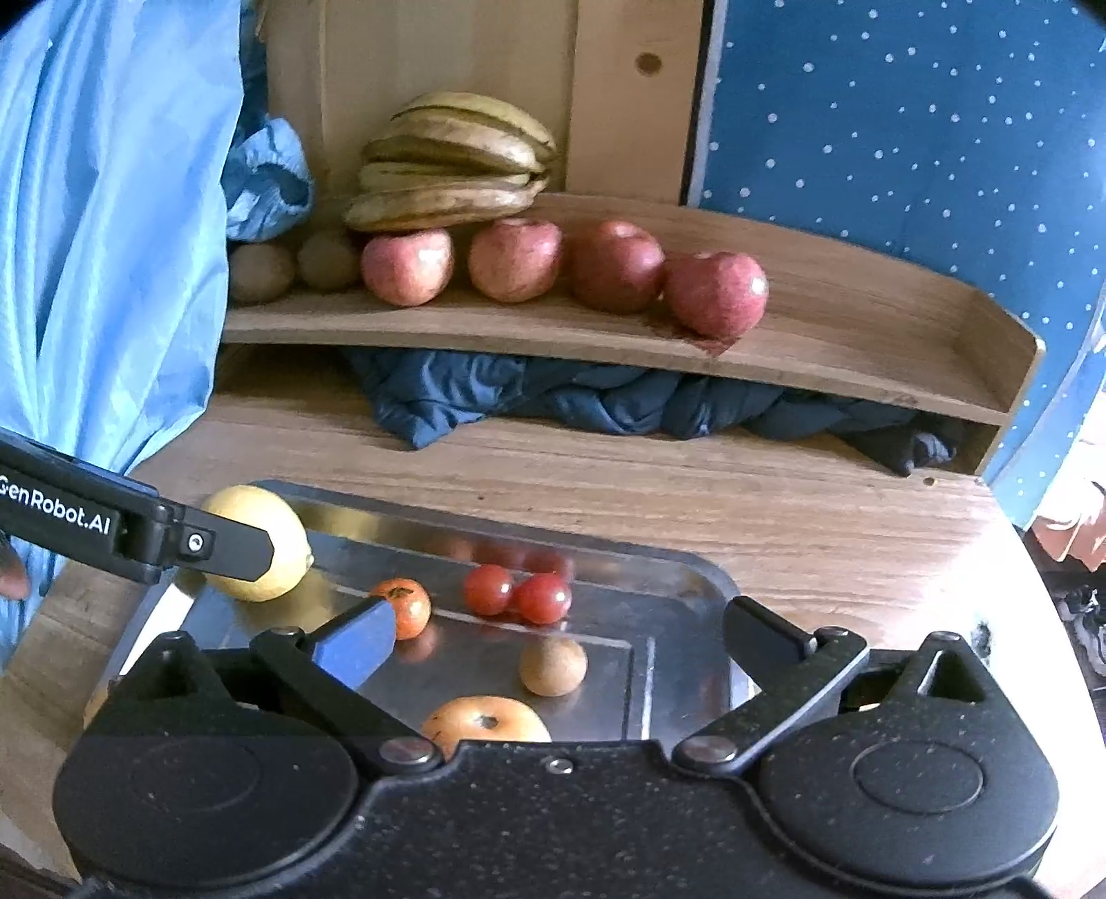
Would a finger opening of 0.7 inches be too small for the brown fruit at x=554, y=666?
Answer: Yes.
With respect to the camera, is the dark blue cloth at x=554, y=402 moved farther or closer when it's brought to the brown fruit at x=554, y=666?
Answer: Closer.
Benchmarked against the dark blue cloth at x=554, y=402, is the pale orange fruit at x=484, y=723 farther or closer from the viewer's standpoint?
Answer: Closer.
